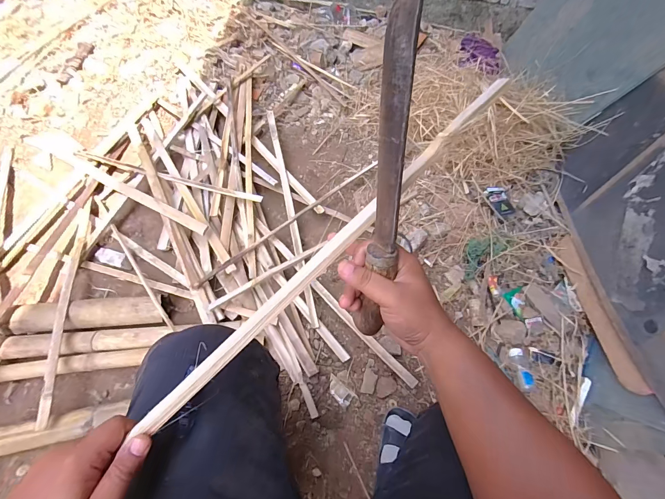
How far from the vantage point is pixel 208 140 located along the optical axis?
3.515ft

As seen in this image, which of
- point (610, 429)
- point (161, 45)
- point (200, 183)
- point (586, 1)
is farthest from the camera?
point (161, 45)

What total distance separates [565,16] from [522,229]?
87.7 centimetres

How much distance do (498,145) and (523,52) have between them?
2.301 feet

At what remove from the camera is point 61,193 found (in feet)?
3.34

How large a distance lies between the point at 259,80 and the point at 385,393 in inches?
48.72

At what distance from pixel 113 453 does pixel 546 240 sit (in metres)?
1.08

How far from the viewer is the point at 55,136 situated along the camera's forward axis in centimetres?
117.1

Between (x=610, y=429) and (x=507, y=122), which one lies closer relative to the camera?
(x=610, y=429)

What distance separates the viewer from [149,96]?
4.199 ft

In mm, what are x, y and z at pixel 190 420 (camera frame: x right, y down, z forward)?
(-151, 182, 344)

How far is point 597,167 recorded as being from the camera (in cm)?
93.0

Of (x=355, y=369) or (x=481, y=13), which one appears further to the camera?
(x=481, y=13)

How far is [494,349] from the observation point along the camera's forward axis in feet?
2.71

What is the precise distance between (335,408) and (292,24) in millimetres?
1654

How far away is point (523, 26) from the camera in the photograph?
1.47m

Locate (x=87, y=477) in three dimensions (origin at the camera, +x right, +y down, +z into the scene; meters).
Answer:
(-0.198, 0.185, 0.263)

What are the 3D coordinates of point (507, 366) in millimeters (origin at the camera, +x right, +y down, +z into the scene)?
(423, 284, 785)

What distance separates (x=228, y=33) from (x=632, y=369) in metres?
1.77

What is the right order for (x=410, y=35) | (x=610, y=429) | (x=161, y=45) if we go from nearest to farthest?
(x=410, y=35)
(x=610, y=429)
(x=161, y=45)

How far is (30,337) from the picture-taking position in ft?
2.52

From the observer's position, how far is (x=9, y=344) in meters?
0.74

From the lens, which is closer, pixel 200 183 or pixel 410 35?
pixel 410 35
